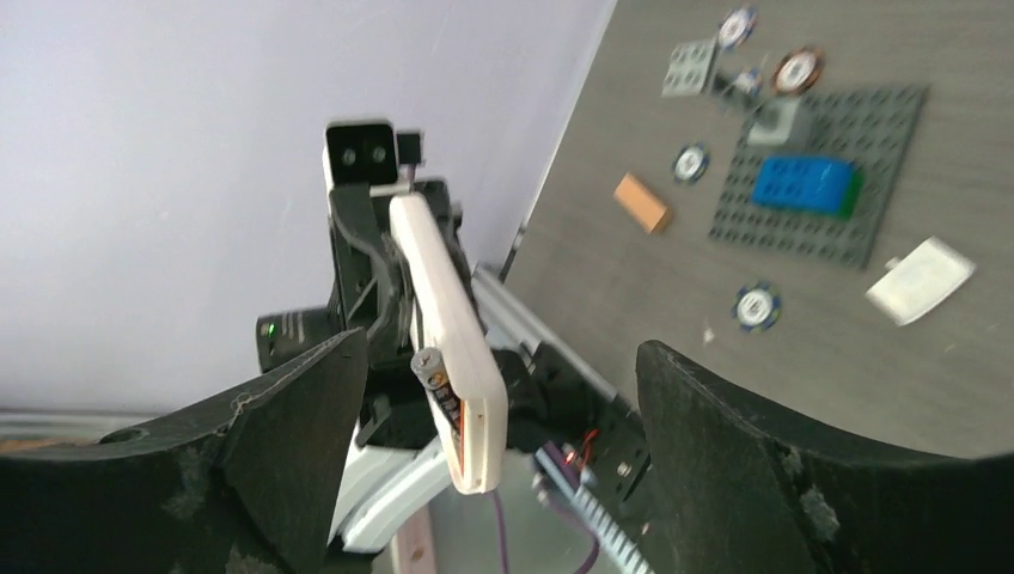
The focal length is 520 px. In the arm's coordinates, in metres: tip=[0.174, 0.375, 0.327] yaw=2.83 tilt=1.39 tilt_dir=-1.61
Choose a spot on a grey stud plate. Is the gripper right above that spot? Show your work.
Grey stud plate: at (878, 130)
Spot straight below the gripper: (933, 418)
Error right in the image ≈ 0.020 m, ignoring height (the point only appears left of the landing spot because of the viewpoint)
Error up in the image ≈ 0.191 m
Image right, in the arm's axes = (cos(yaw), sin(yaw)) = (cos(2.83), sin(2.83)) = (-0.952, 0.307)
Image up, in the arm's axes = (-sin(yaw), cos(yaw)) = (-0.307, -0.952)
Move = error right × image right + error up × image up = 0.020 × (-0.952, 0.307) + 0.191 × (-0.307, -0.952) = (-0.078, -0.176) m
New position = tip + move = (0.174, 0.375) + (-0.078, -0.176) = (0.096, 0.199) m
Distance to move = √((-0.078)² + (-0.176)²) = 0.193 m
Lined up (within 0.02 m)? 0.193 ≥ 0.02, so no
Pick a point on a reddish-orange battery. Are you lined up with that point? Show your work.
Reddish-orange battery: at (446, 392)
Spot straight below the gripper: (933, 418)
Error right in the image ≈ -0.022 m
Error up in the image ≈ -0.011 m, ignoring height (the point only appears above the landing spot because of the viewpoint)
Image right, in the arm's axes = (cos(yaw), sin(yaw)) = (cos(2.83), sin(2.83)) = (-0.952, 0.307)
Image up, in the arm's axes = (-sin(yaw), cos(yaw)) = (-0.307, -0.952)
Move = error right × image right + error up × image up = -0.022 × (-0.952, 0.307) + (-0.011) × (-0.307, -0.952) = (0.024, 0.004) m
New position = tip + move = (0.174, 0.375) + (0.024, 0.004) = (0.198, 0.379) m
Distance to move = √(0.024² + 0.004²) = 0.024 m
Lined up (within 0.02 m)? 0.024 ≥ 0.02, so no
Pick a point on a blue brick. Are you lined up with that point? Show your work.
Blue brick: at (804, 182)
Spot straight below the gripper: (933, 418)
Error right in the image ≈ -0.018 m
Error up in the image ≈ 0.156 m
Image right, in the arm's axes = (cos(yaw), sin(yaw)) = (cos(2.83), sin(2.83)) = (-0.952, 0.307)
Image up, in the arm's axes = (-sin(yaw), cos(yaw)) = (-0.307, -0.952)
Move = error right × image right + error up × image up = -0.018 × (-0.952, 0.307) + 0.156 × (-0.307, -0.952) = (-0.031, -0.154) m
New position = tip + move = (0.174, 0.375) + (-0.031, -0.154) = (0.143, 0.221) m
Distance to move = √((-0.031)² + (-0.154)²) = 0.157 m
Lined up (within 0.02 m)? 0.157 ≥ 0.02, so no
